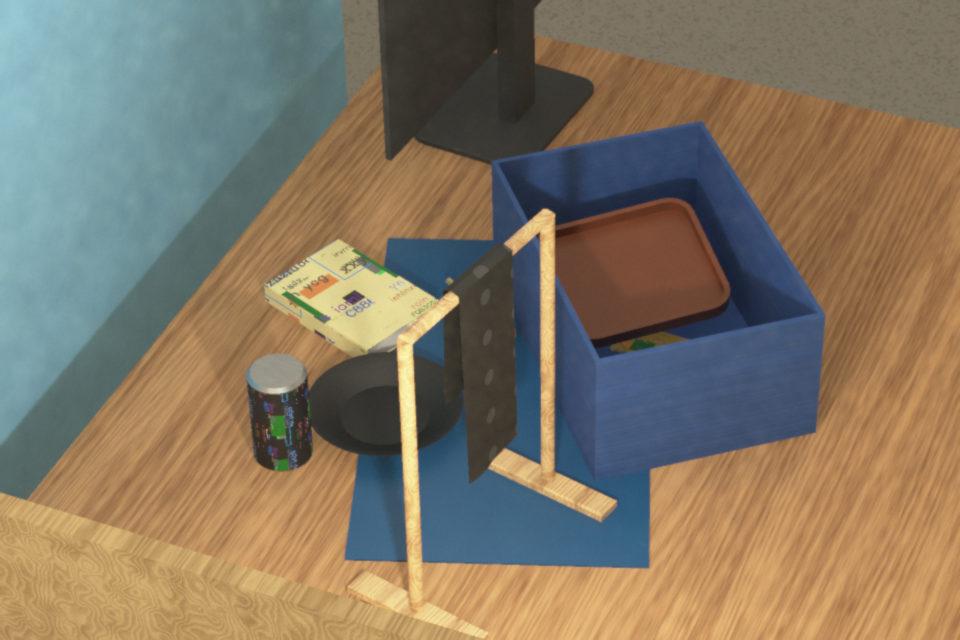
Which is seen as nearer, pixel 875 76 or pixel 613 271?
pixel 613 271

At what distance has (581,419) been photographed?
2.905 meters

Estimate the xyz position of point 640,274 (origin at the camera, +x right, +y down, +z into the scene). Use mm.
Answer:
(184, -52, 3046)

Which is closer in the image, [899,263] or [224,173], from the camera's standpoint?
[899,263]

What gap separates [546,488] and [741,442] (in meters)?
0.228

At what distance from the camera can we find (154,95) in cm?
324.5

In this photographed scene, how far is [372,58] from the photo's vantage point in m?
5.095

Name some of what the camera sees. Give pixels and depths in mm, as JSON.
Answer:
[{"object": "book", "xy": [348, 299], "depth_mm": 3115}, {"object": "monitor", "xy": [491, 100], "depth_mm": 3456}]

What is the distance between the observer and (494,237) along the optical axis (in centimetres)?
314.0

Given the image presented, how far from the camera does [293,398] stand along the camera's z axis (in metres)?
2.862

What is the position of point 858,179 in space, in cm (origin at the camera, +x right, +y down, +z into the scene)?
(47.5, -17.6, 332.6)

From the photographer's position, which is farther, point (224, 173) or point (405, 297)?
point (224, 173)

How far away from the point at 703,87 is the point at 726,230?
432mm

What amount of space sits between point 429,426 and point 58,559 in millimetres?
976

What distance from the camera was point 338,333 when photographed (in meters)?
3.070

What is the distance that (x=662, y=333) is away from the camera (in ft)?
10.138

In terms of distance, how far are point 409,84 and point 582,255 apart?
0.992ft

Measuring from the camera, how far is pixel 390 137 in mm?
3154
